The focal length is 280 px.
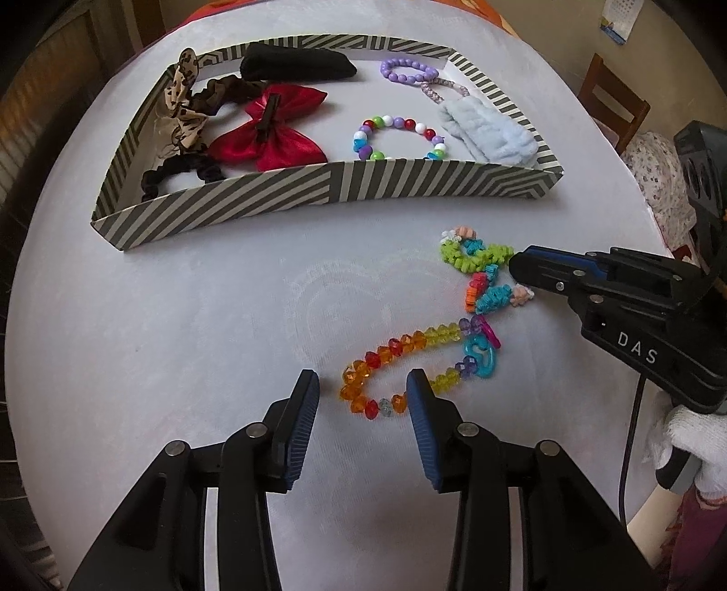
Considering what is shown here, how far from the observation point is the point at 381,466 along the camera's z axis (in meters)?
0.120

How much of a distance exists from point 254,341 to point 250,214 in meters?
0.072

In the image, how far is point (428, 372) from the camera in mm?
136

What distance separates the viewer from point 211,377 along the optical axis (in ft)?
0.396

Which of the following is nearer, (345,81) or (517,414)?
(517,414)

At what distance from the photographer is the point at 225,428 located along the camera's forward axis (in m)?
0.115

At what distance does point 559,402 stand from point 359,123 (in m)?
0.247

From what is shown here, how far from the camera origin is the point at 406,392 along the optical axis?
0.402 feet

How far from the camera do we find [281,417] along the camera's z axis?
86mm

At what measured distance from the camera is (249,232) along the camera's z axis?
145mm

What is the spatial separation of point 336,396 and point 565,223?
23.2 centimetres

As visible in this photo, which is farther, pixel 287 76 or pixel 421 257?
pixel 287 76

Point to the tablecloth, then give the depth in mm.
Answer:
(182, 318), 126 mm

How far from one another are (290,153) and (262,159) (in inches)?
0.70

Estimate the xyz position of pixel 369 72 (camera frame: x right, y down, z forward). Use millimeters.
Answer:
(7, -244, 218)

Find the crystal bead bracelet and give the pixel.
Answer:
[400,359]

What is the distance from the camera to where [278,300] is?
0.137m

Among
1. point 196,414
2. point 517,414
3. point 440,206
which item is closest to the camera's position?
point 196,414

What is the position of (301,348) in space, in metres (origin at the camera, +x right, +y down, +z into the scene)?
(-0.030, 0.021, 0.132)
